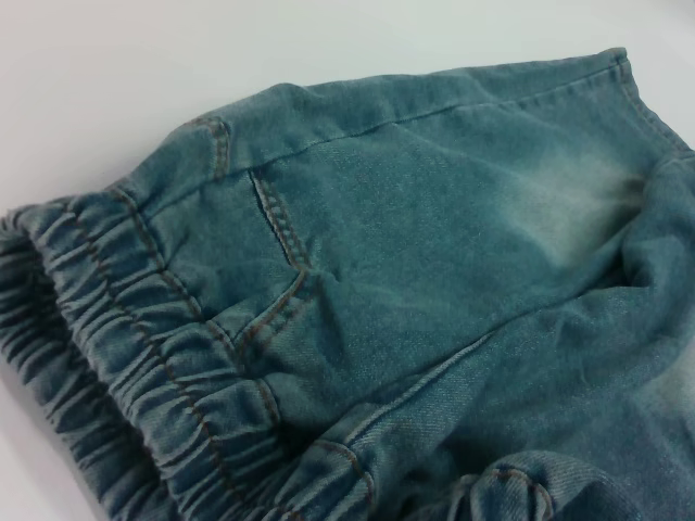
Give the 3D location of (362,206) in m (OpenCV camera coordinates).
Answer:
(0.011, -0.028, 0.328)

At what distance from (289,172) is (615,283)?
0.582ft

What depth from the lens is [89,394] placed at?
22.0 centimetres

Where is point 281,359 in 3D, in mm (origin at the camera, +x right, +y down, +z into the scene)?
(-21, 36, 243)

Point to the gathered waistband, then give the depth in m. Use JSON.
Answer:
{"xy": [130, 357], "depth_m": 0.216}

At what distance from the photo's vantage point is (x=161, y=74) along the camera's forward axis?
0.331 meters

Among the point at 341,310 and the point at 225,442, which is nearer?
the point at 225,442

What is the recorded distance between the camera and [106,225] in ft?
0.739

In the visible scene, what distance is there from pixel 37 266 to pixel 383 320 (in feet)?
0.447

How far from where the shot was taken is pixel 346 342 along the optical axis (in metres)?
0.265

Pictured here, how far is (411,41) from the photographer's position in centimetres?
45.2

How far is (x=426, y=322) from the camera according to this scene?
297 mm

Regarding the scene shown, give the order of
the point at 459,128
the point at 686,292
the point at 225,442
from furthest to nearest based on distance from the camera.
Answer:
the point at 459,128
the point at 686,292
the point at 225,442

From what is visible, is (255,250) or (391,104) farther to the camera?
(391,104)

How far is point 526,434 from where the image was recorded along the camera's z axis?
0.908 feet

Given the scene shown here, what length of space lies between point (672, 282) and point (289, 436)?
21.1 cm

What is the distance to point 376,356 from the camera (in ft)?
0.882

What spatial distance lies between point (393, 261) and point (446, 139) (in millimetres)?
112
